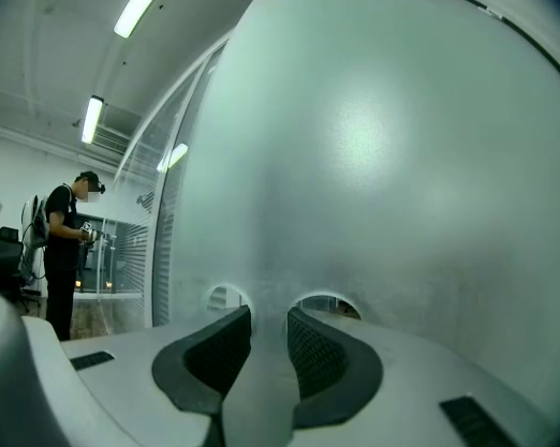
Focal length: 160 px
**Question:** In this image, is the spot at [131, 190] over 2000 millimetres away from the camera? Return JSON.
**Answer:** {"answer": false}

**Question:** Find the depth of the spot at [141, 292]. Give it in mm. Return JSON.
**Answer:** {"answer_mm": 504}

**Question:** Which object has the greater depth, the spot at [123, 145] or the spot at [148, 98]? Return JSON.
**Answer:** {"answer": "spot at [123, 145]"}

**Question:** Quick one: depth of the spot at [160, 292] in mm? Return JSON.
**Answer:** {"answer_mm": 410}

